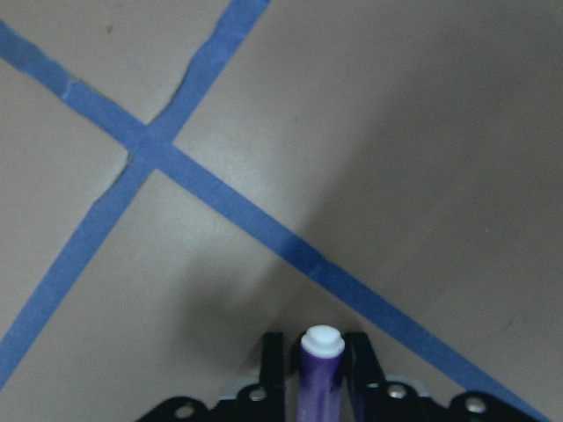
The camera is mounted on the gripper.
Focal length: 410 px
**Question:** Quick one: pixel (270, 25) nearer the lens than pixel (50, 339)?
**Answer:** Yes

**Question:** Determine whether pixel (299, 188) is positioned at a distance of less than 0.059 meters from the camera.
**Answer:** No

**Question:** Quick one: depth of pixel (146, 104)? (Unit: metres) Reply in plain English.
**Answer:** The distance from the camera to pixel (146, 104) comes out to 0.134 meters.

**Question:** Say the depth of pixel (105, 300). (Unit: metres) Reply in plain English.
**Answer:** The distance between the lens and pixel (105, 300) is 0.149 meters.

